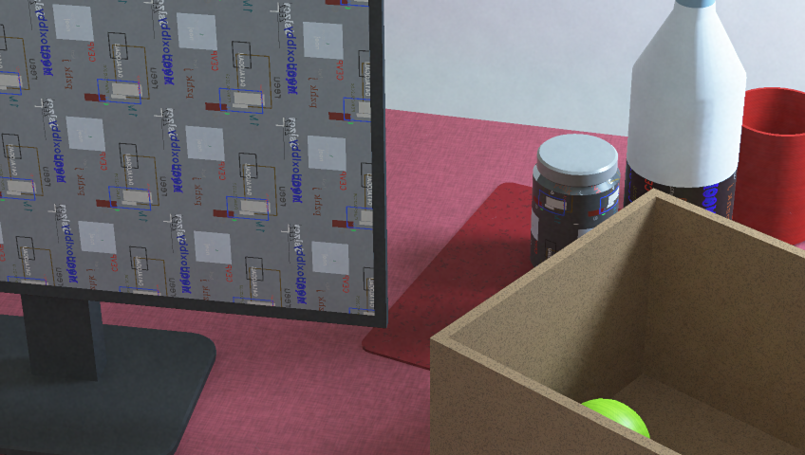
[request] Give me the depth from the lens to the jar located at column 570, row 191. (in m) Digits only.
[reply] 1.57
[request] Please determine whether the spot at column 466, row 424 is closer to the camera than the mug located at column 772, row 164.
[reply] Yes
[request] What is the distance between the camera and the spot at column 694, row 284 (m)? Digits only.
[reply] 1.43
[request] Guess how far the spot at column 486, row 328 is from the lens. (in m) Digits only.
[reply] 1.30
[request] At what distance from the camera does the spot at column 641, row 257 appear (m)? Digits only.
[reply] 1.44
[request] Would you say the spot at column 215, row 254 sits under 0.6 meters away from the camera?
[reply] No
